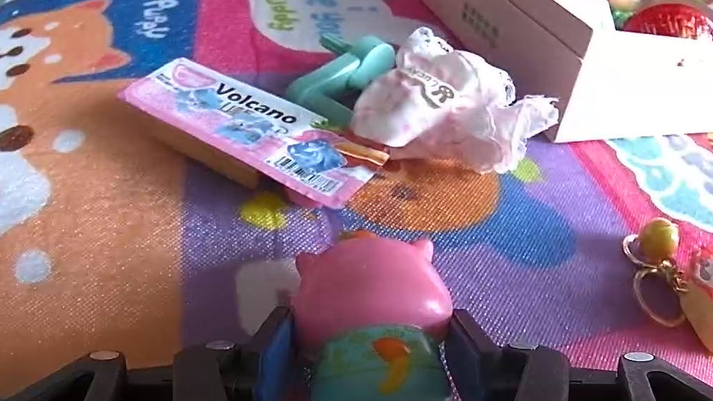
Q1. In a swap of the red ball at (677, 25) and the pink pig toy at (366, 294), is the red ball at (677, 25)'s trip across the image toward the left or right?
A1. left

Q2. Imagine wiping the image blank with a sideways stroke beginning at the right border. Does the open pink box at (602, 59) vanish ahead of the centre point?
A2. yes

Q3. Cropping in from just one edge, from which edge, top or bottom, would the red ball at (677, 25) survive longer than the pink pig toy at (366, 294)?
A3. bottom

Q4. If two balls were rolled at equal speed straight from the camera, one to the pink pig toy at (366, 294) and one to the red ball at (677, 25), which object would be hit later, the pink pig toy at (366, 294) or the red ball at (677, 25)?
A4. the red ball

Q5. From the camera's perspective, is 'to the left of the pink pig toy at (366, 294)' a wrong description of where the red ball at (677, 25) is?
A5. yes

